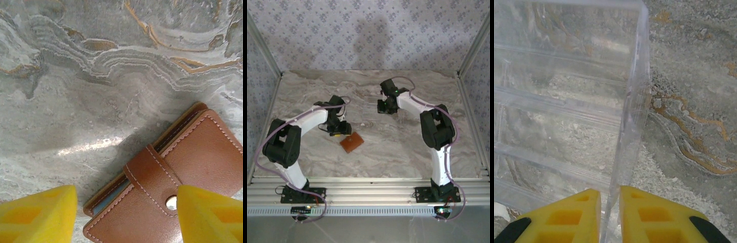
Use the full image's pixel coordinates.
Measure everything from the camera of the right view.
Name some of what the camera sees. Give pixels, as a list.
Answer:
- clear tray (635, 100)

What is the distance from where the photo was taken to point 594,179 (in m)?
0.134

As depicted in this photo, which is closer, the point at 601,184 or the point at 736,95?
the point at 736,95

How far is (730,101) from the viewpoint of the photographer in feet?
0.365

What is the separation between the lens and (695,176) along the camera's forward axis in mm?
120

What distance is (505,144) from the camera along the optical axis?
5.94 inches

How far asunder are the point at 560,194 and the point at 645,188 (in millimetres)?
63

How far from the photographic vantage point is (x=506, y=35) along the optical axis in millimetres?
139

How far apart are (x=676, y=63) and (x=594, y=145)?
0.072 metres

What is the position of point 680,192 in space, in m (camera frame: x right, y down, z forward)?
(0.040, 0.044, 0.124)

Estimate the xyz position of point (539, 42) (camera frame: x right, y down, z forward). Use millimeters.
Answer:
(-52, -54, 133)

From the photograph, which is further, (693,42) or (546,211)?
(693,42)

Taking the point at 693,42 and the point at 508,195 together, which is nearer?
the point at 693,42

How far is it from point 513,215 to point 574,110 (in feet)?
0.344

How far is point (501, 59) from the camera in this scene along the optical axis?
0.143 meters

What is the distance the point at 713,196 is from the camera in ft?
0.392

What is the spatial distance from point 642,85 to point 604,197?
79 mm

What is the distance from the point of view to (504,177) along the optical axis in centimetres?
15.5
